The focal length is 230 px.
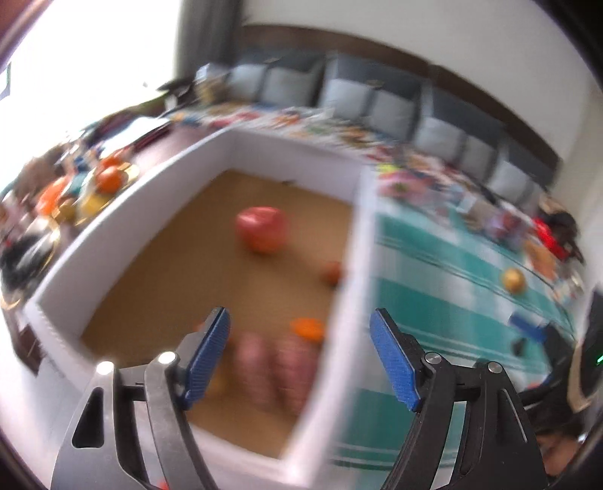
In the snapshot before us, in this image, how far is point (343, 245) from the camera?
1.226ft

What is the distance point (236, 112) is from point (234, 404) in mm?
1219

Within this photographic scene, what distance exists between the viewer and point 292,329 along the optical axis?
0.263 metres

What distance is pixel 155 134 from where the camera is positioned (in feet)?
2.383

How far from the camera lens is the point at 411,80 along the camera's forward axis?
0.937 metres

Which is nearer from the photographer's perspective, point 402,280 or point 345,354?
point 345,354

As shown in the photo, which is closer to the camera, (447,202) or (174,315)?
(174,315)

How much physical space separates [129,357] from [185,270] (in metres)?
0.141

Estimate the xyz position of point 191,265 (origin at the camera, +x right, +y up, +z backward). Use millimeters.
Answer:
(-147, -21, -296)

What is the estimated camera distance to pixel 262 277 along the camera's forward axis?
30.6cm

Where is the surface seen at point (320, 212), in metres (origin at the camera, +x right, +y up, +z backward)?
(0.041, 0.069, -0.423)

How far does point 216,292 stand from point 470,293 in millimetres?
445

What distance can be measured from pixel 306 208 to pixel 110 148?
637 millimetres

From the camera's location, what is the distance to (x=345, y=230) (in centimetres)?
39.9

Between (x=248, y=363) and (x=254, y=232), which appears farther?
(x=254, y=232)

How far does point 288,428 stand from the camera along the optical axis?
185 mm

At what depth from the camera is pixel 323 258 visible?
34.9 cm

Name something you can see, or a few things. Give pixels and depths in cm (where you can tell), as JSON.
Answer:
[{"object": "small dark orange fruit", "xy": [332, 272], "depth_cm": 30.6}, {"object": "teal striped cloth", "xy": [444, 286], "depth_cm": 35.9}, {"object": "white-walled box", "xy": [124, 210], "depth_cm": 23.5}, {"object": "large red fruit", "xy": [260, 227], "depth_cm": 29.5}, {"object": "golden round fruit", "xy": [513, 280]}]
